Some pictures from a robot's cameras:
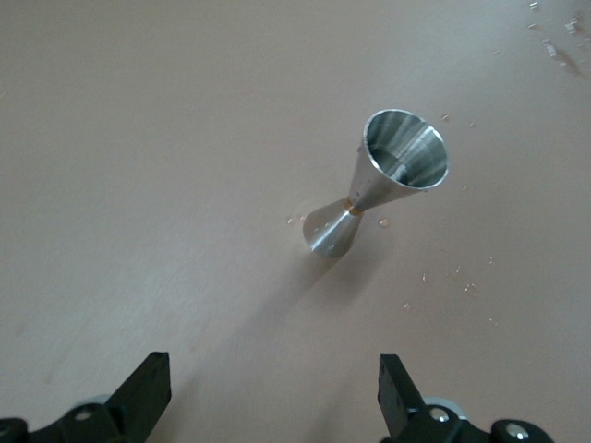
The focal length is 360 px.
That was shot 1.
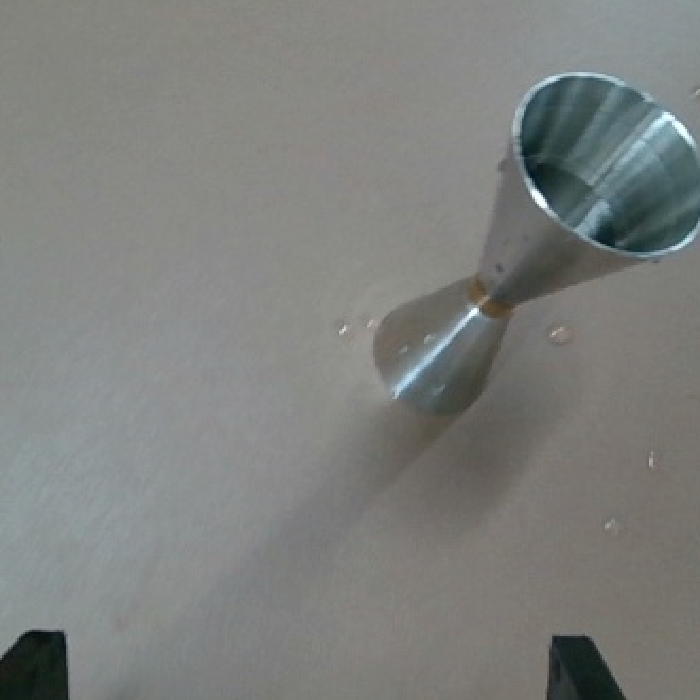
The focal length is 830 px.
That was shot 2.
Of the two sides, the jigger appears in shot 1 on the right.
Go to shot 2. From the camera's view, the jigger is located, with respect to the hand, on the right.
